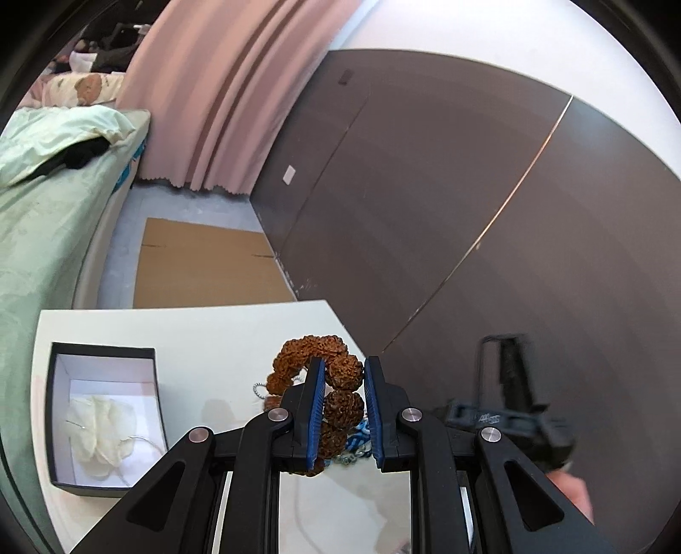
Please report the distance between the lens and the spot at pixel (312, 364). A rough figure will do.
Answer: Approximately 11 cm.
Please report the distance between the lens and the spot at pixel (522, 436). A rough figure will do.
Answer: Approximately 14 cm.
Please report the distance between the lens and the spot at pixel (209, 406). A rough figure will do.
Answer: Approximately 22 cm.
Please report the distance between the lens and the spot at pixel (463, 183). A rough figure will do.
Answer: Approximately 60 cm.
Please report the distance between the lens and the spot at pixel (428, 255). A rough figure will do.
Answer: Approximately 68 cm.
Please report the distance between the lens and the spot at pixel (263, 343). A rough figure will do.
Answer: Approximately 31 cm.
